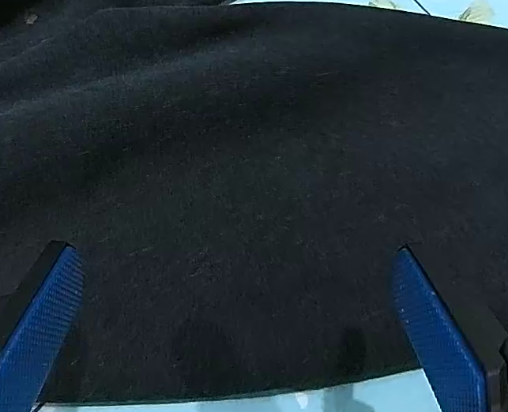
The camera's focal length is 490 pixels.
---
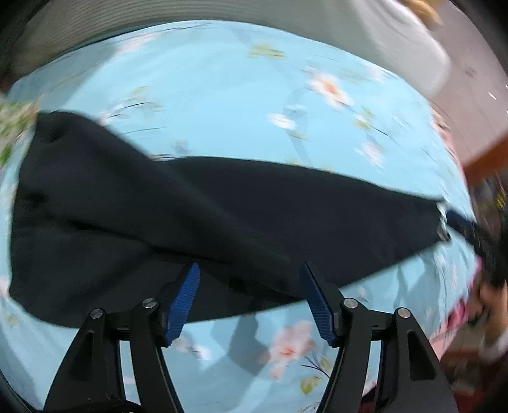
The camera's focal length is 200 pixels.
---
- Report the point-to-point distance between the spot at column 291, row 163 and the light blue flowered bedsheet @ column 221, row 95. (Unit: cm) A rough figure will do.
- 13 centimetres
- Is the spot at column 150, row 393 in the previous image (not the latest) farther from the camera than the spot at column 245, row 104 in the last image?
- no
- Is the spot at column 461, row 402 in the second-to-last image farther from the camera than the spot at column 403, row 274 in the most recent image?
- no
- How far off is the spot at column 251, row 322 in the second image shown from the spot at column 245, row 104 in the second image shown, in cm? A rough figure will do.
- 25 centimetres
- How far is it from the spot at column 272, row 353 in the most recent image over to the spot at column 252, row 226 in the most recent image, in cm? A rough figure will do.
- 13 centimetres
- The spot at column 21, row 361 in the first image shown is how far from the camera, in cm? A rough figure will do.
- 8 centimetres
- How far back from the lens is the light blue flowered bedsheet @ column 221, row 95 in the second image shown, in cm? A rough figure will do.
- 22 centimetres
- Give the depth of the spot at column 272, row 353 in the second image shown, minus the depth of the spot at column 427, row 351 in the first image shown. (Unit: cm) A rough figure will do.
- 6 centimetres
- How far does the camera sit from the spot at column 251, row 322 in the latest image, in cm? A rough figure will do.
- 16 centimetres
